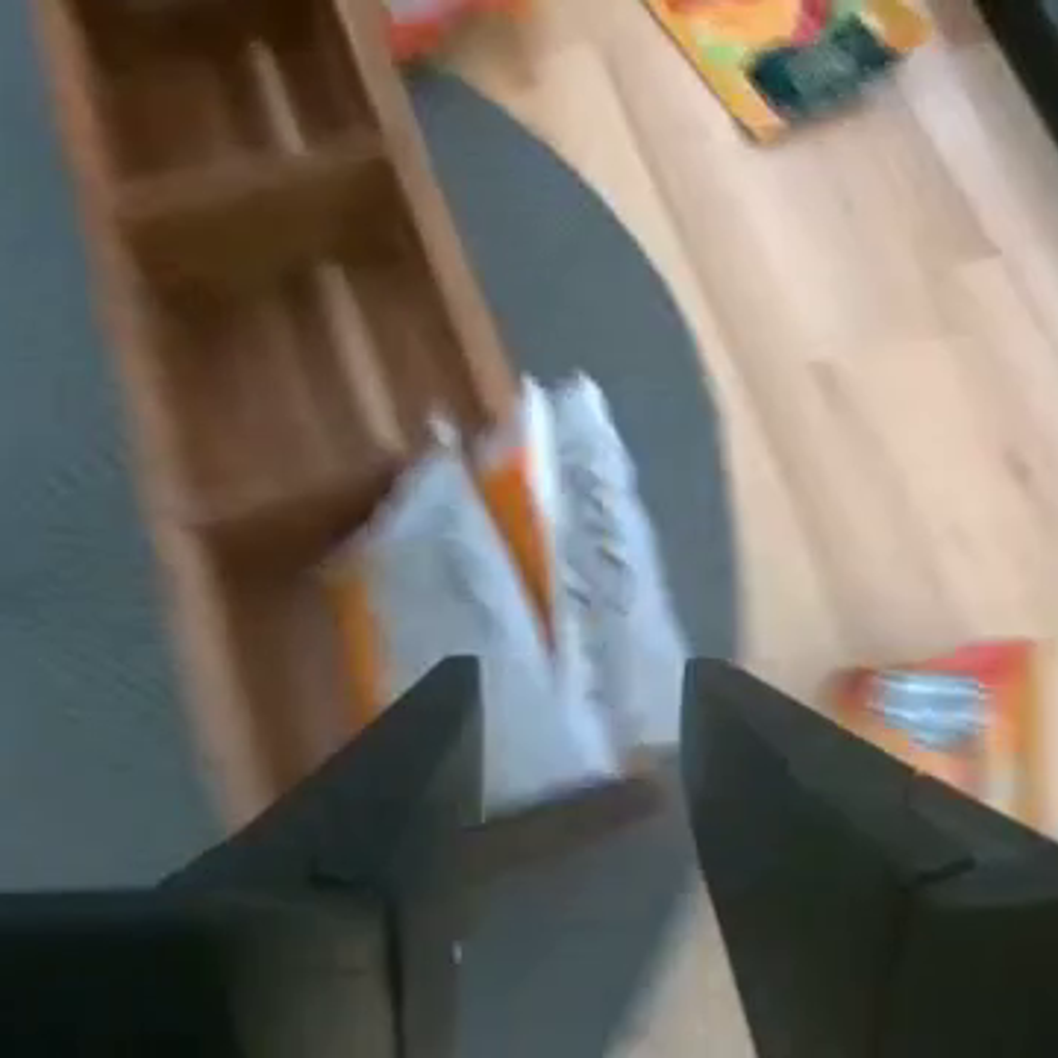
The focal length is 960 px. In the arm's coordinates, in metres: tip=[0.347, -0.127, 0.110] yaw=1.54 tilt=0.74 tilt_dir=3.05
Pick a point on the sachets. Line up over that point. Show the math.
Sachets: at (571, 768)
Spot straight below the gripper: (548, 760)
Error right in the image ≈ 0.003 m
Error up in the image ≈ -0.001 m
Image right, in the arm's axes = (cos(yaw), sin(yaw)) = (cos(1.54), sin(1.54)) = (0.031, 1.000)
Image up, in the arm's axes = (-sin(yaw), cos(yaw)) = (-1.000, 0.031)
Move = error right * image right + error up * image up = 0.003 * (0.031, 1.000) + (-0.001) * (-1.000, 0.031) = (0.001, 0.003) m
Target = tip + move = (0.347, -0.127) + (0.001, 0.003) = (0.348, -0.124) m
Distance to move = sqrt(0.001^2 + 0.003^2) = 0.003 m
Lined up before moving (within 0.02 m)? 0.003 < 0.02, so yes
